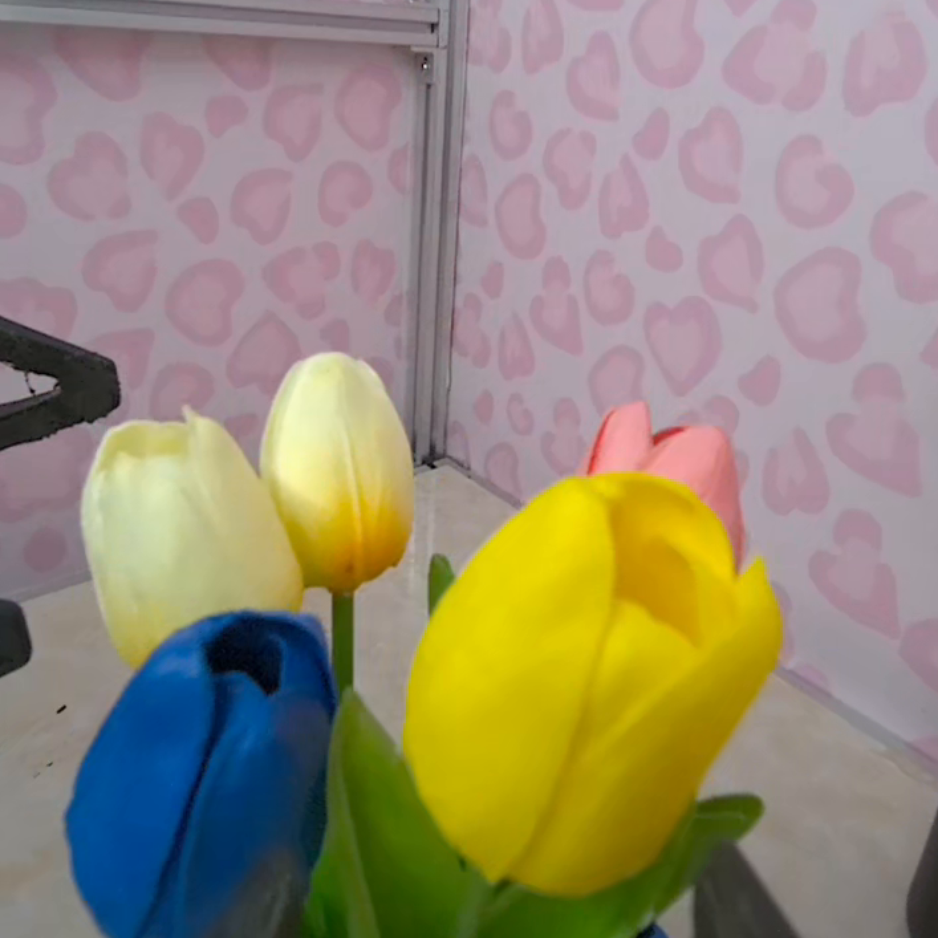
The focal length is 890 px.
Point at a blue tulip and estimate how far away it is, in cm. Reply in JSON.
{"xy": [211, 751], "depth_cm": 10.2}
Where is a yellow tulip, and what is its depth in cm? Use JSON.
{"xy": [185, 535], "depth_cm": 14.0}
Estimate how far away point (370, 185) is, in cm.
84.1
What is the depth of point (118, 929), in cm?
10.5
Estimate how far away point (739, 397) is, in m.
0.662
